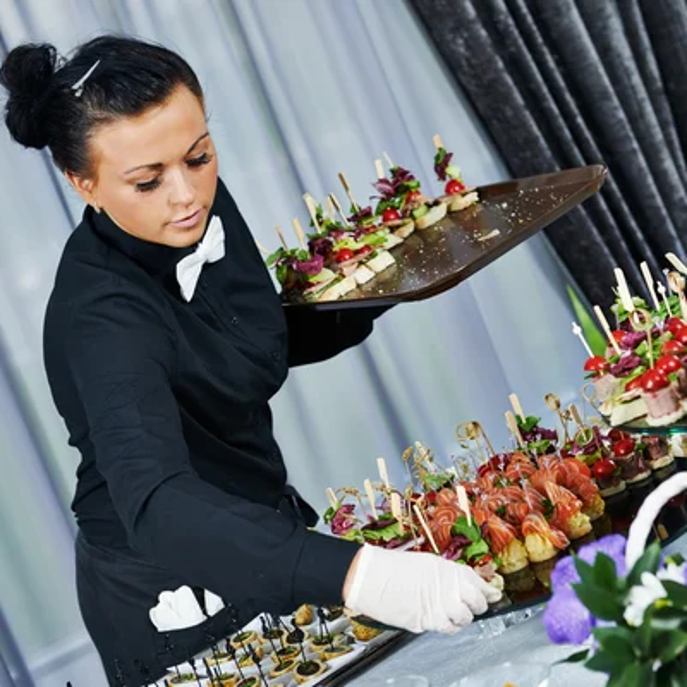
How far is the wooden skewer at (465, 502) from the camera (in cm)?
186.9
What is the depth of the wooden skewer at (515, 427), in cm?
239.8
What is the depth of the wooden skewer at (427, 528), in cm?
201.6
